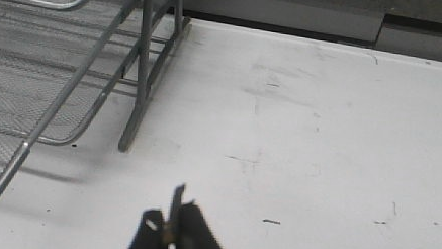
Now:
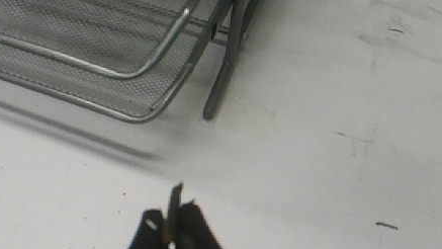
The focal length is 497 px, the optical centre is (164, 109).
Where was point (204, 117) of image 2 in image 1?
[119, 149]
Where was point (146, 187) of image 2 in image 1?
[69, 204]
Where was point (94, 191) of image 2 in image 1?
[21, 209]
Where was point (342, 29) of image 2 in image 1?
[231, 85]
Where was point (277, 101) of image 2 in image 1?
[181, 136]
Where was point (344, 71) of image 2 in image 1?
[234, 114]
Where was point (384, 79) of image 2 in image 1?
[266, 118]
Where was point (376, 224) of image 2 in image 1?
[263, 221]
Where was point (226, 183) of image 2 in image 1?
[138, 197]
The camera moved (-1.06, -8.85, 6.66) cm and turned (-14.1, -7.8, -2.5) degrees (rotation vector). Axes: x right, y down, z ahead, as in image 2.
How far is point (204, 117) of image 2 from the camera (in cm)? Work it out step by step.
Match in image 1: (119, 149)
Lens distortion: small
Corrected for the turn = (119, 149) rotated by (14.1, 7.8, 2.5) degrees = (188, 25)
Disparity in y = 25 - 117 = -92 px
Pixels from centre = 25 - 109 = -84 px
Depth = (focal length * move down - pixels from centre * move ahead) / disparity = (497 * (-8.85) - (-84) * 6.66) / (-92) = (-4398.45 - (-559.44)) / (-92) = -3839.01 / (-92) = 41.7 cm
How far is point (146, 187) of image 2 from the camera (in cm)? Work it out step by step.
Match in image 1: (69, 204)
Lens distortion: small
Corrected for the turn = (69, 204) rotated by (14.1, 7.8, 2.5) degrees = (138, 77)
Disparity in y = 77 - 187 = -110 px
Pixels from centre = 77 - 109 = -32 px
Depth = (focal length * move down - pixels from centre * move ahead) / disparity = (497 * (-8.85) - (-32) * 6.66) / (-110) = (-4398.45 - (-213.12)) / (-110) = -4185.33 / (-110) = 38.0 cm
